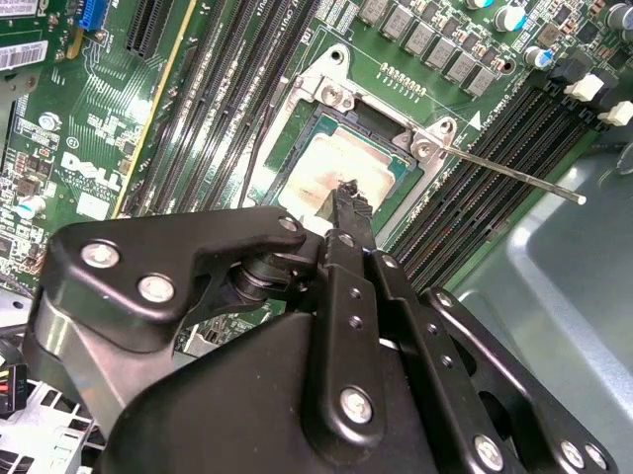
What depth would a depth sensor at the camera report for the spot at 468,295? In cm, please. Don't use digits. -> twenty-one centimetres
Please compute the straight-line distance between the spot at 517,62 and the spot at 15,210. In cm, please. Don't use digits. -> twenty-four centimetres
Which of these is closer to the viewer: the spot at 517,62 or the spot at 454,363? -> the spot at 454,363
